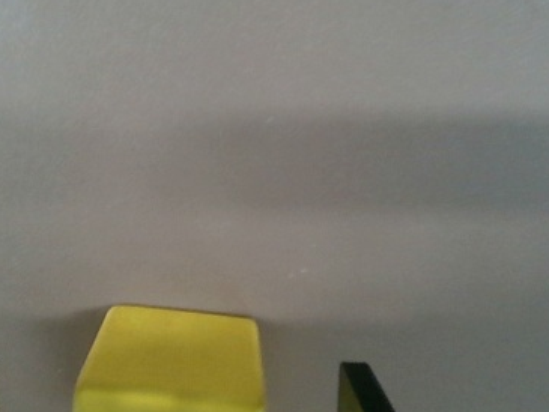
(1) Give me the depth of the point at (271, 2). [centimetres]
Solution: 17.4cm
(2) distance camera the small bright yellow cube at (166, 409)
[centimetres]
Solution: 14.9cm
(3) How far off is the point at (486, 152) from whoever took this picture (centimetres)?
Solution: 19.2cm
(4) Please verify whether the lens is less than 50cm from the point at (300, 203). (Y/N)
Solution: Y
